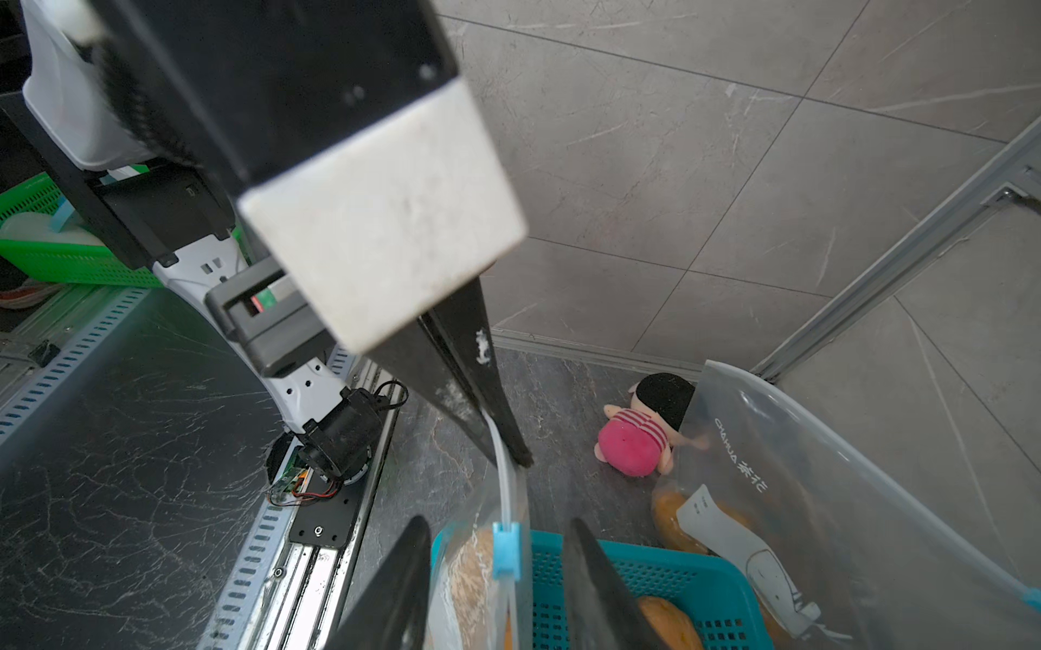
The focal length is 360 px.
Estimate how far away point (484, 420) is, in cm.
12.8
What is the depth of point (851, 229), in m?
0.536
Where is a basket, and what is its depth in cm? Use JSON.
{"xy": [103, 267], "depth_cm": 58.2}
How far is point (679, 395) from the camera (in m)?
0.557
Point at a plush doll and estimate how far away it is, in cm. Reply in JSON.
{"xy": [637, 439], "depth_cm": 52.8}
